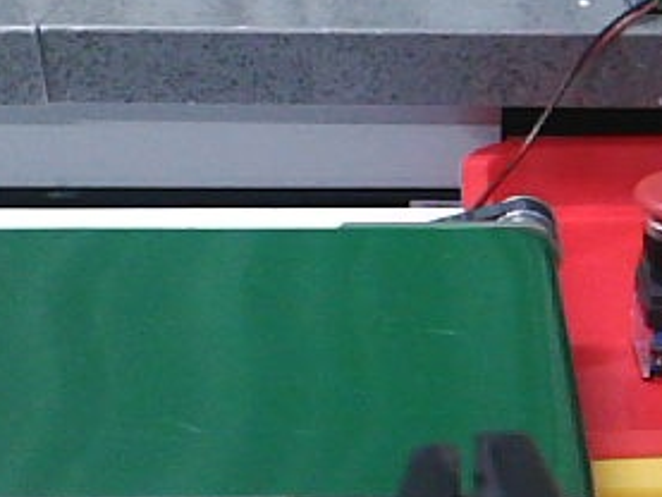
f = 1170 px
**Answer this for the image: the point at (51, 469) closer to the camera than the point at (72, 297)? Reply YES or NO.**
YES

**Answer this for the image: the point at (70, 56) closer to the camera than the point at (27, 450)? Reply YES or NO.**
NO

**Answer this for the image: the point at (354, 361) closer to the camera than the point at (455, 144)? Reply YES or NO.**
YES

**need distance the point at (125, 146) to the point at (72, 297)
Measure in cm.**
22.9

